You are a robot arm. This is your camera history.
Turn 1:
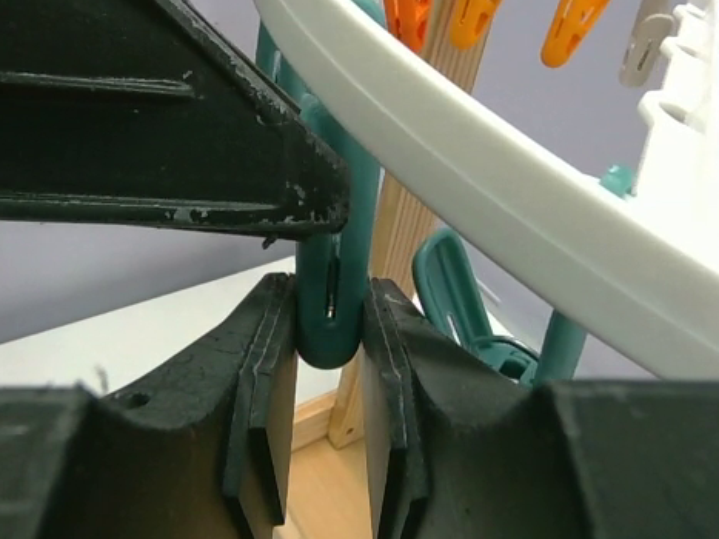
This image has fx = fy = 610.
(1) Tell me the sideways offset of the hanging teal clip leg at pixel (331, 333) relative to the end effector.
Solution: 0.003 m right
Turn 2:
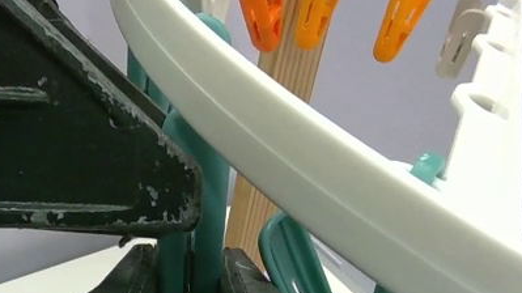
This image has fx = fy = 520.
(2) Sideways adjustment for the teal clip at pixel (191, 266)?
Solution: 0.003 m right
